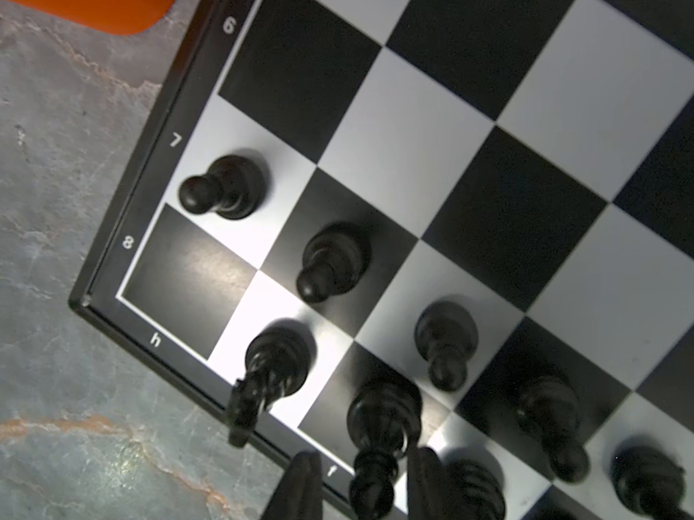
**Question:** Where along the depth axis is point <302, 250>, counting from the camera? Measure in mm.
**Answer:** About 114mm.

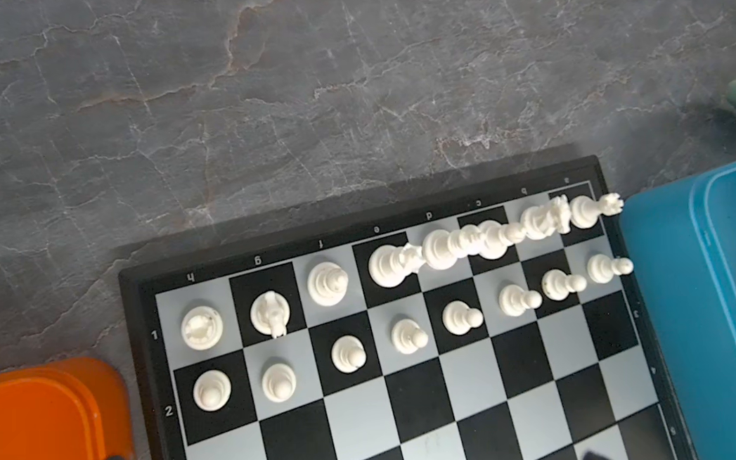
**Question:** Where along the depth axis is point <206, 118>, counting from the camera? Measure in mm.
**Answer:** About 250mm.

